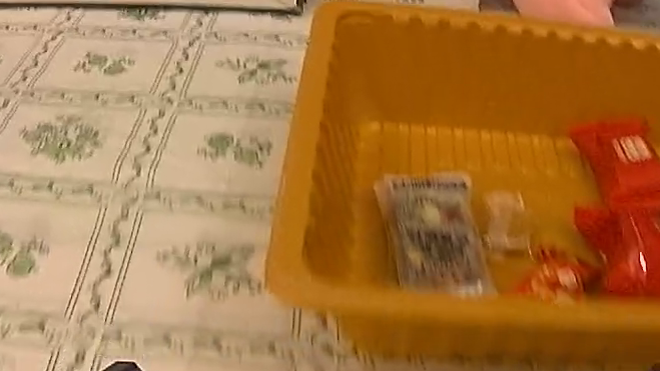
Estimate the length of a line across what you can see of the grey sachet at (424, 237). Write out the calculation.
Real span: about 4.1 cm
Edge pixels: (392, 244), (477, 226)
Span in pixels = sqrt((477 - 392)^2 + (244 - 226)^2) = 87 px
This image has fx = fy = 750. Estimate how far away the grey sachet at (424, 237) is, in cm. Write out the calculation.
Distance = focal length * real span / span in pixels = 750 * 4.1 / 87 = 35.3 cm
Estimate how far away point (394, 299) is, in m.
0.250
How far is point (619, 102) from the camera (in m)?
0.423
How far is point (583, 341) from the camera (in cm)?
28.3
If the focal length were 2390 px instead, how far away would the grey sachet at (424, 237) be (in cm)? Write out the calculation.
Distance = focal length * real span / span in pixels = 2390 * 4.1 / 87 = 112.6 cm
